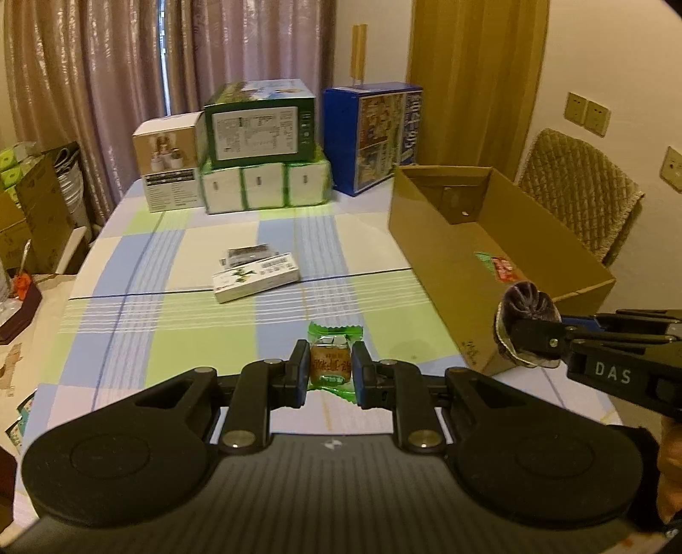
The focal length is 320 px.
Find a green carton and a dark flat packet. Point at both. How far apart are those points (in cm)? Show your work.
Green carton: pixel (260, 124), depth ≈ 52.4 cm
Dark flat packet: pixel (245, 253), depth ≈ 49.2 cm
Offset in the image plane ≈ 23.8 cm
Depth offset = 52.4 - 49.2 = 3.2 cm
Total distance = √(offset in the image plane² + depth offset²) = √(23.8² + 3.2²) = 24.0 cm
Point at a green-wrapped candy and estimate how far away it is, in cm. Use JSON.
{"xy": [333, 362], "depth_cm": 14.3}
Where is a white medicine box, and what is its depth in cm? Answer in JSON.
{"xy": [255, 283], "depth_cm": 44.9}
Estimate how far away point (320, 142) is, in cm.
68.5
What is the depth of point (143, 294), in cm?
44.4
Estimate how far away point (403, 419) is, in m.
0.069
